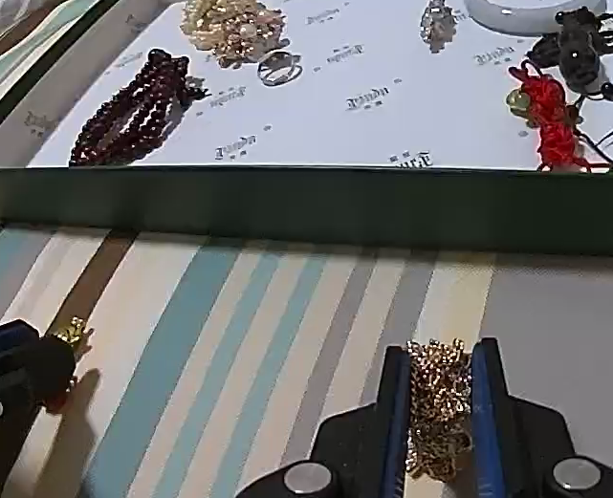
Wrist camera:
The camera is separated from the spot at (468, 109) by 21.7 cm.
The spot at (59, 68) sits 31.7 cm from the camera.
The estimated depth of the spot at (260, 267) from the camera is 19.7 cm.
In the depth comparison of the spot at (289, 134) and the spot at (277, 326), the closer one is the spot at (277, 326).
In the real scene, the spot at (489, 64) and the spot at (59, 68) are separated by 24.4 cm, point to point.
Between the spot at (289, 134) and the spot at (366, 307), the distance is 9.5 cm.
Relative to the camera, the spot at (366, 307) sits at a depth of 17.4 cm.
